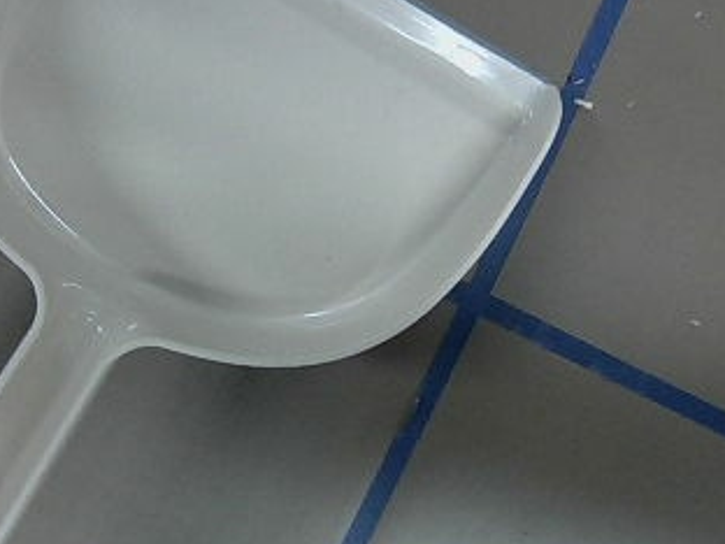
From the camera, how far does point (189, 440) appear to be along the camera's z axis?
438 mm

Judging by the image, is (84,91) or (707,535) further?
(707,535)

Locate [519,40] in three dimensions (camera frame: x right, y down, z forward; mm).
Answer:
(64, -95, 448)

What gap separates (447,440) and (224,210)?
13.1 centimetres

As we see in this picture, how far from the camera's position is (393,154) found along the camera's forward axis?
0.442 meters

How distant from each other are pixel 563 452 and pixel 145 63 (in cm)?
23.3

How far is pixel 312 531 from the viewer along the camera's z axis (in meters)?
0.445

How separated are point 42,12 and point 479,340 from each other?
0.709 ft

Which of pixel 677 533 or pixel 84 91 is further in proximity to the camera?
pixel 677 533

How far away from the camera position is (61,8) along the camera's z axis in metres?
0.426

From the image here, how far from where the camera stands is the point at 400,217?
1.455 ft

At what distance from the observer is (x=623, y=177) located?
45.4 centimetres

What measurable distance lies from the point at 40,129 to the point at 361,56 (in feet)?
0.423

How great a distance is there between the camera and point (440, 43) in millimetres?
443

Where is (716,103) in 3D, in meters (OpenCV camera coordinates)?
(0.149, -0.071, 0.457)

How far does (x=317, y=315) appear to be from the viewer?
1.446 ft

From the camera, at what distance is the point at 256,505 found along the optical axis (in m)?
0.442

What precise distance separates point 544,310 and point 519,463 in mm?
65

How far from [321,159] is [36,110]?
0.112 meters

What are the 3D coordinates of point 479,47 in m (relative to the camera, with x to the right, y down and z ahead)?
(0.048, -0.091, 0.445)
